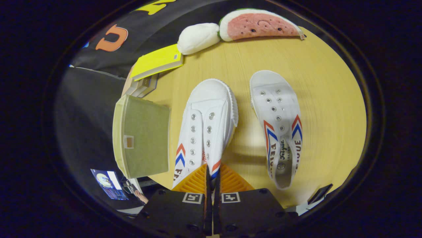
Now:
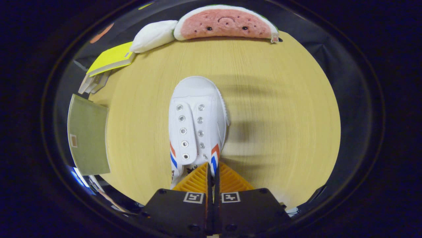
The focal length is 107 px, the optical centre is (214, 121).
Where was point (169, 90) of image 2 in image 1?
[241, 84]
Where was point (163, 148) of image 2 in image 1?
[245, 135]
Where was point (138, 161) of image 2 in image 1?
hidden
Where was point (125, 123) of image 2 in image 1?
hidden
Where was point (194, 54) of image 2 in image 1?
[248, 53]
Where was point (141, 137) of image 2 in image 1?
hidden
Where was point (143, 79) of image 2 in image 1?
[205, 77]
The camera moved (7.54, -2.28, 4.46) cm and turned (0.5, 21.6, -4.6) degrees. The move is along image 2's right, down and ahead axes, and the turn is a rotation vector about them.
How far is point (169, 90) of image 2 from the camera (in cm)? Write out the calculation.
In image 1: (241, 84)
Lens distortion: too large to triangulate
Depth by eye ≈ 20.2 cm
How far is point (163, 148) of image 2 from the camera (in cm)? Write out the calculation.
In image 1: (245, 135)
Lens distortion: too large to triangulate
Depth by eye ≈ 17.8 cm
